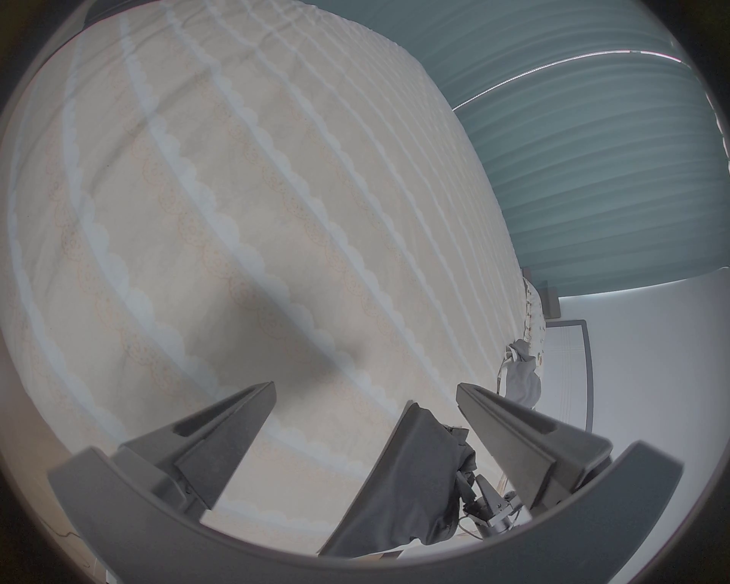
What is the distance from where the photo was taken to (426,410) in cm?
21.4

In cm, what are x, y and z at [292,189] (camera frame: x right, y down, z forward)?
(-6.2, -8.9, 15.4)

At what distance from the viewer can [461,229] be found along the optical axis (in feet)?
1.271

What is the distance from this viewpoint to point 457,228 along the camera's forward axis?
374mm

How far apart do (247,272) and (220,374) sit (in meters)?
0.073

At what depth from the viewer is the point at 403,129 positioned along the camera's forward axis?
29.7 cm

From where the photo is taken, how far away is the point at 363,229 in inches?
7.96

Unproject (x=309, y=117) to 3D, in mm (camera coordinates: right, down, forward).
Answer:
(-60, -193, 170)

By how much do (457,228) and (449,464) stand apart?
1.442 feet

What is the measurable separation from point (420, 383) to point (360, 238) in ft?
0.636

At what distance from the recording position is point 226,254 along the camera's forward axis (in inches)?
4.66

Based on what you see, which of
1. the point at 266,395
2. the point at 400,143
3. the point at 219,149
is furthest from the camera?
the point at 400,143

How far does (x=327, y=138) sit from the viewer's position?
184 mm

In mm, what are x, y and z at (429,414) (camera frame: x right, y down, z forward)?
(82, 152, 214)

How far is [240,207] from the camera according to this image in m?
0.125

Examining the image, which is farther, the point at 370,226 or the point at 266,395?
the point at 370,226

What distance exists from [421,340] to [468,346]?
0.548 ft

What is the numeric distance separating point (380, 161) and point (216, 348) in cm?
27.6

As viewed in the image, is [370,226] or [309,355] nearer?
[309,355]

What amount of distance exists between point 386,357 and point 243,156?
232 mm

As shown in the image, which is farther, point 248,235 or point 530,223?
point 530,223

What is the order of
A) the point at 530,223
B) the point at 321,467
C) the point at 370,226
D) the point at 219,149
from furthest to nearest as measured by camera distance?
the point at 530,223
the point at 370,226
the point at 321,467
the point at 219,149

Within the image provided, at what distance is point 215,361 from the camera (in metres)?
0.106
